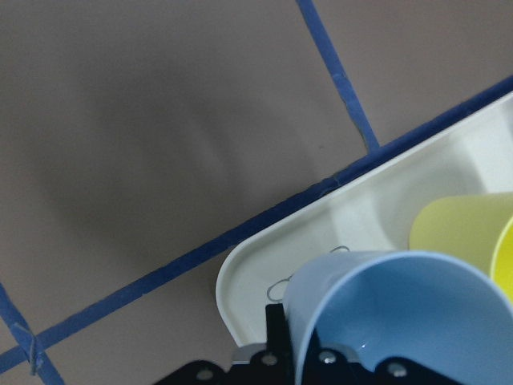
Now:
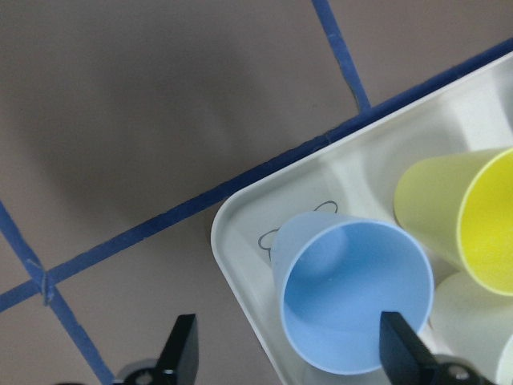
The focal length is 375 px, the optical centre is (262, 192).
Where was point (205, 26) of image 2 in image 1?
[206, 70]
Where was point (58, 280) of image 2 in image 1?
[48, 345]
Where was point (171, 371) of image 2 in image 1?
on the gripper
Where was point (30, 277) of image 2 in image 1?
[17, 343]
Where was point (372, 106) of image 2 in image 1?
[381, 145]
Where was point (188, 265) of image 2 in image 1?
[191, 323]
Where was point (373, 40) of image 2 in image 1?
[379, 79]
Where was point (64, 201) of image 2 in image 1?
[55, 258]
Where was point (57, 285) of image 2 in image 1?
[46, 351]
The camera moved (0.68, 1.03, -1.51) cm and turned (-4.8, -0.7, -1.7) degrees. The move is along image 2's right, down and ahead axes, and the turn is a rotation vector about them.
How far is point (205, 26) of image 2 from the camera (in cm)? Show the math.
Same point in image 1: (206, 70)
Lens distortion: small
Without the rotation = (206, 70) rotated by (4.8, 0.7, 1.7) degrees = (213, 33)
Parallax in x = 213 - 205 = 8 px, too small to triangulate
Depth by eye ≈ 22.9 cm
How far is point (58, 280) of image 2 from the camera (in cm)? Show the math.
Same point in image 1: (48, 345)
Lens distortion: small
Without the rotation = (48, 345) rotated by (4.8, 0.7, 1.7) degrees = (56, 303)
Parallax in y = 303 - 280 = 23 px
Pixels from centre = 303 - 192 = 111 px
Depth = (focal length × move down - pixels from centre × move ahead) / parallax = (375 × 1.03 - 111 × (-1.51)) / 23 = (386.25 - (-167.61)) / 23 = 553.86 / 23 = 24.1 cm
